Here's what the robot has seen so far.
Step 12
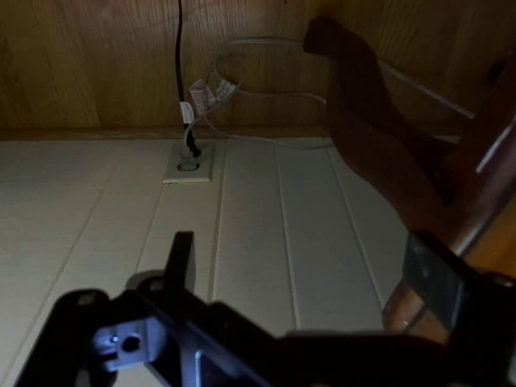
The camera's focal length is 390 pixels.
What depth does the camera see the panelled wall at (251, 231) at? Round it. The panelled wall at (251, 231) sits about 0.47 metres away.
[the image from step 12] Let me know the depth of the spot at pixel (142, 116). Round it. It's roughly 0.65 metres from the lens.
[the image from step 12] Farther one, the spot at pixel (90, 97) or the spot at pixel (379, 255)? The spot at pixel (90, 97), it's more distant.
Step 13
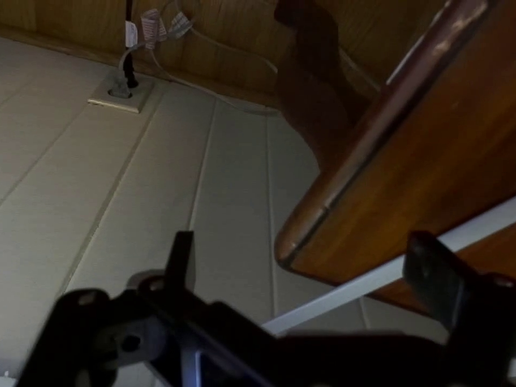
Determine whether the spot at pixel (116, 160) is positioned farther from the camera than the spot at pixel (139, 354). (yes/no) Yes
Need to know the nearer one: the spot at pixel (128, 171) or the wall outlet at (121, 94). The spot at pixel (128, 171) sits closer.
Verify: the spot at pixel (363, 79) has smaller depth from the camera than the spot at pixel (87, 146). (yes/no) No
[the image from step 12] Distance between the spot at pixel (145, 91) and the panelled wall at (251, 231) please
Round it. Estimated: 0.31 metres.
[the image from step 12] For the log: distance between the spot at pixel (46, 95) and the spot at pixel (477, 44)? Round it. Roughly 0.67 metres.
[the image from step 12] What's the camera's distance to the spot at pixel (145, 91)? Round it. Roughly 0.62 metres.
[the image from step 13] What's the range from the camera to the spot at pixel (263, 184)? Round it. About 0.47 metres.
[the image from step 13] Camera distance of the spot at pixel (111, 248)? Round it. Depth: 0.33 metres.
